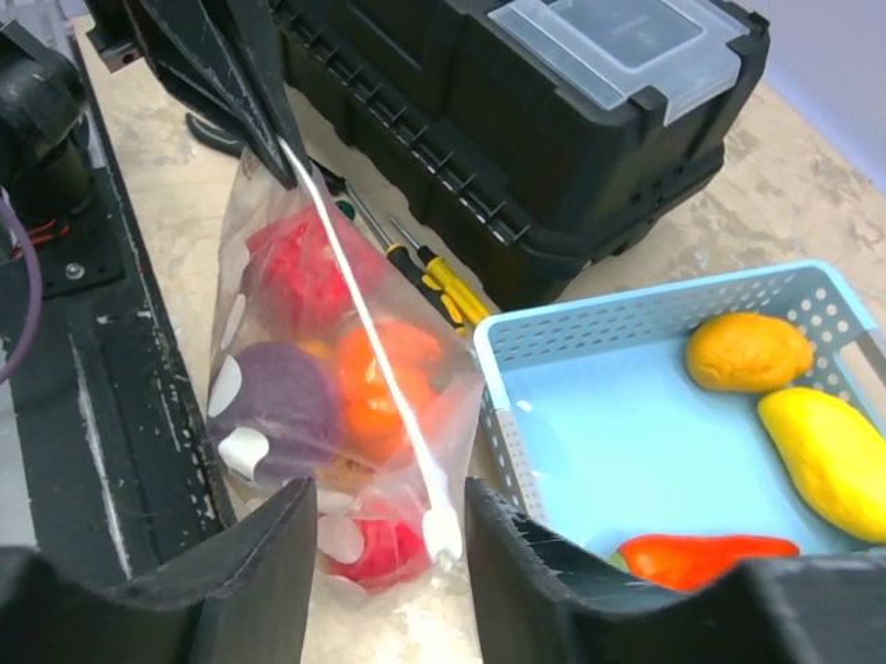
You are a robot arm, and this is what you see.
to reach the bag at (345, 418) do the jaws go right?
no
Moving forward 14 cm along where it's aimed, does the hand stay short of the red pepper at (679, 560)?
no
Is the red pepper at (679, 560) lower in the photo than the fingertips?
Yes.
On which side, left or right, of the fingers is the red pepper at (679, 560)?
My answer: right.
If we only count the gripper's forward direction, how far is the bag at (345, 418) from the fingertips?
Something like 7.4 cm.
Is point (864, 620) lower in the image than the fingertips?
Yes.
